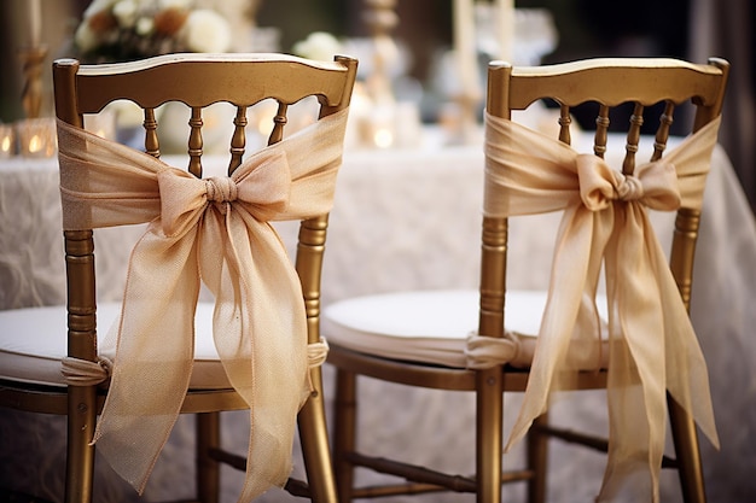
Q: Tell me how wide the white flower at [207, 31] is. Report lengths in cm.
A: 7.9
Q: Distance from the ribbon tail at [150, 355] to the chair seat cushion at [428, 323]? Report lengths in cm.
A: 48.1
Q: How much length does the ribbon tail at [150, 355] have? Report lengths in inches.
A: 12.8
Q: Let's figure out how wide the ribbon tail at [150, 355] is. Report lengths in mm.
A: 100
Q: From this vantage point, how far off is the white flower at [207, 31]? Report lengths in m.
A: 2.621
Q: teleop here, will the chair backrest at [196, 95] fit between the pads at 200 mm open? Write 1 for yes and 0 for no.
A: 0
